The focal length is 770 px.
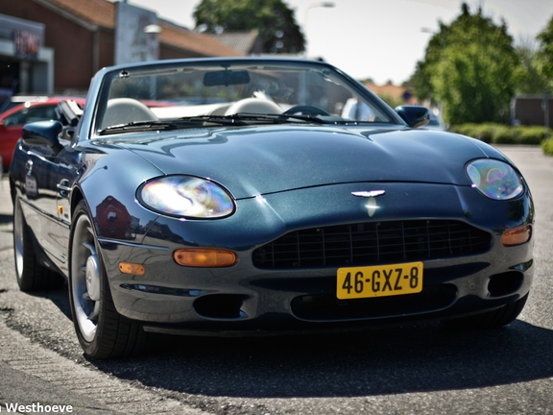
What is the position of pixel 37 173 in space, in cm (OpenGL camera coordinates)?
(-136, 19, -440)

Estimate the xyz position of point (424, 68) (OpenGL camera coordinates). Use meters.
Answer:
(14.68, 13.73, -76.27)

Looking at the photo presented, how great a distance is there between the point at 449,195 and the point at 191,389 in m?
1.26

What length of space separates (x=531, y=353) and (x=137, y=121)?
224cm

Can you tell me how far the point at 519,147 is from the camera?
3945cm

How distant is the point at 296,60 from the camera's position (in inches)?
187

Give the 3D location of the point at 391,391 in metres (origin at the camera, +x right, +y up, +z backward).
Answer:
(0.41, -0.66, -2.76)

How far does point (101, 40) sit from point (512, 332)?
31.7m

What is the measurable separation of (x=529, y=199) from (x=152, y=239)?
64.7 inches

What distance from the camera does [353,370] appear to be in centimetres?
302

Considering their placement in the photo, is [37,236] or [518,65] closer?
[37,236]

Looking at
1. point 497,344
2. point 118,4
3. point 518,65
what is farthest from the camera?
point 518,65

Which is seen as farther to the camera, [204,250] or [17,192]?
[17,192]

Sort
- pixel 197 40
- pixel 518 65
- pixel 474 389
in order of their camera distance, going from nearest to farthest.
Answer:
pixel 474 389 < pixel 197 40 < pixel 518 65

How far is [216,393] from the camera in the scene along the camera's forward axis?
280cm

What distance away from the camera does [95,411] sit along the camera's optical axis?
2.62 metres

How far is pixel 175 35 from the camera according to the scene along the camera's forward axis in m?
44.8

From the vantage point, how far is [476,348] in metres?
3.35

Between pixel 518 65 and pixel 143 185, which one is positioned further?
pixel 518 65

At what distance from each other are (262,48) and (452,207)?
66355 millimetres

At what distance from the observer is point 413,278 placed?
9.66 feet

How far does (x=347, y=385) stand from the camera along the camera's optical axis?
2834 millimetres

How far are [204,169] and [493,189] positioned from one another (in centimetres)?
121
